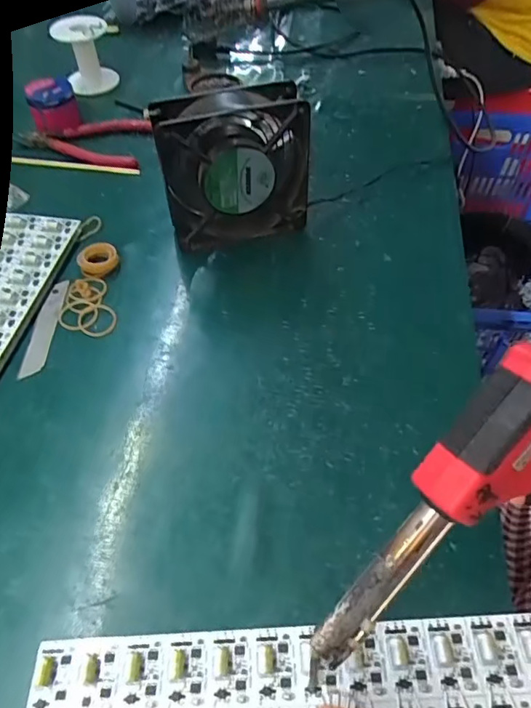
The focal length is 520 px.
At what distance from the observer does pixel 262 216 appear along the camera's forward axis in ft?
1.509

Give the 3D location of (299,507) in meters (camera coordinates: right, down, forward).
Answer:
(0.021, 0.094, 0.317)

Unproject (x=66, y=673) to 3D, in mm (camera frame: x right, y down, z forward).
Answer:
(-102, 164, 265)

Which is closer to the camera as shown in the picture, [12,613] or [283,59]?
[12,613]

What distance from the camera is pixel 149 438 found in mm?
349

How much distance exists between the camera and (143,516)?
1.037ft

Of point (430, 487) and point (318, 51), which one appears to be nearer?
point (430, 487)

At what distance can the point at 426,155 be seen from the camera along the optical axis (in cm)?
53.4

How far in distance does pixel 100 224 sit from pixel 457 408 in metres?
0.353

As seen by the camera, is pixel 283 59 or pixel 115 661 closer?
pixel 115 661

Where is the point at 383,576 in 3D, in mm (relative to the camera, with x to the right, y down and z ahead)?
(52, 99, 230)

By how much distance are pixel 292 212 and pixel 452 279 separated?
152 millimetres

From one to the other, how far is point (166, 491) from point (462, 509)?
182 mm

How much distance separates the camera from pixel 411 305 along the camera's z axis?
421 millimetres

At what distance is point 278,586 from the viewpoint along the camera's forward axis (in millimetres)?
290

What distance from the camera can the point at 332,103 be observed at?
61.7cm

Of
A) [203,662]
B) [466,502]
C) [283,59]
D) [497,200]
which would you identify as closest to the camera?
[466,502]

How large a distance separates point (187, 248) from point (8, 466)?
0.754ft

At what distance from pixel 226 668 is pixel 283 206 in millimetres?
351

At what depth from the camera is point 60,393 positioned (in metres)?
0.372

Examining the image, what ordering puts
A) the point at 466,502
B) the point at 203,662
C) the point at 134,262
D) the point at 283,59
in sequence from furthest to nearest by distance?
1. the point at 283,59
2. the point at 134,262
3. the point at 203,662
4. the point at 466,502

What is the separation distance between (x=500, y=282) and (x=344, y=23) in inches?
31.91

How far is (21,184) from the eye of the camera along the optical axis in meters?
0.523
